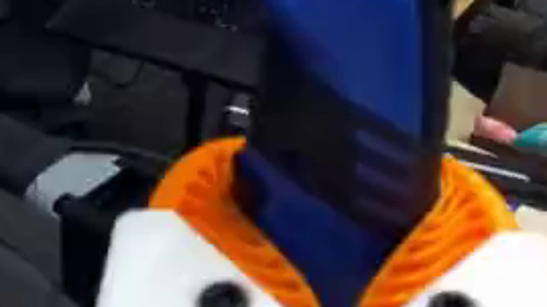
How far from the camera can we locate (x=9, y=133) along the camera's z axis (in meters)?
0.434

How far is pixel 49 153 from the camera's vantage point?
423 mm

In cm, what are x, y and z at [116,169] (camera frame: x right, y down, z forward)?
(-8.5, 0.8, 41.6)

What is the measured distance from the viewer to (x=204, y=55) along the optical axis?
101.4cm

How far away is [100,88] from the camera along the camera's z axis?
2.508 meters

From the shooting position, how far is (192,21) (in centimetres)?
106.0

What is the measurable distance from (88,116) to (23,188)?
1.989 m

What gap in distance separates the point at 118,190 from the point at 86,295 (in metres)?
0.057

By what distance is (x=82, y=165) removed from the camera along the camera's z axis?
0.416 meters

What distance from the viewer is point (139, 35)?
3.405 feet

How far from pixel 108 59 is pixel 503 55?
1.372m

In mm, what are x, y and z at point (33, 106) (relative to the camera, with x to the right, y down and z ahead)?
(-507, -102, 1613)

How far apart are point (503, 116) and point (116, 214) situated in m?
0.884

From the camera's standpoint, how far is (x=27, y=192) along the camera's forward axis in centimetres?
40.2

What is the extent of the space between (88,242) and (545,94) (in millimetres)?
945

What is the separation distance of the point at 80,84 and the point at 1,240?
49.41 inches

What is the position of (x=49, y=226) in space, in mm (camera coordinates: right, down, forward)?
(-115, 37, 399)

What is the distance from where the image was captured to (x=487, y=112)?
3.792ft
